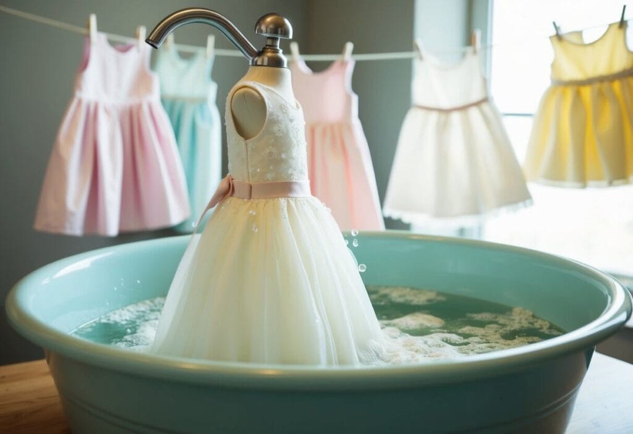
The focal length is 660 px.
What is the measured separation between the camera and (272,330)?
669 millimetres

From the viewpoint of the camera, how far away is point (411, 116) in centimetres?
164

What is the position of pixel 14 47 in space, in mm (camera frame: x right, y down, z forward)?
(-773, -435, 1679)

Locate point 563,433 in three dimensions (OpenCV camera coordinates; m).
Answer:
(0.22, 0.19, 0.57)

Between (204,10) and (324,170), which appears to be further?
(324,170)

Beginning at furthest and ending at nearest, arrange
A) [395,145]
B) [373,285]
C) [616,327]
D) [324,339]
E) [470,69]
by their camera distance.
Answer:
[395,145] > [470,69] > [373,285] > [324,339] > [616,327]

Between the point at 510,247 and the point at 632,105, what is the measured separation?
17.6 inches

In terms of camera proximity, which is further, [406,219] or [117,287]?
[406,219]

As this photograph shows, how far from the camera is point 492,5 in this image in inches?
70.1

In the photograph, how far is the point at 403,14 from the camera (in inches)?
71.6

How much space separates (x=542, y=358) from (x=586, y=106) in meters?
0.99

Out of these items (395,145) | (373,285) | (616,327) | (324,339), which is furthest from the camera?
(395,145)

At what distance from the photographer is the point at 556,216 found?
1.68 metres

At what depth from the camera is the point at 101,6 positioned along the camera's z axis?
5.92 feet

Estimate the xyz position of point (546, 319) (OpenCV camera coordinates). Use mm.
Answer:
(329, 147, 936)

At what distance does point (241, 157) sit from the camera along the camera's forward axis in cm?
73

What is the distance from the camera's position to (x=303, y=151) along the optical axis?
2.53 ft

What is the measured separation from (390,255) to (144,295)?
41 centimetres

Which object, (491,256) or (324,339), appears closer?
(324,339)

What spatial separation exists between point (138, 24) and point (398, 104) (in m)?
0.78

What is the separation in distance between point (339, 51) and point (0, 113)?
102cm

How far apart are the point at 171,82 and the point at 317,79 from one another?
39 centimetres

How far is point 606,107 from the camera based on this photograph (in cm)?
128
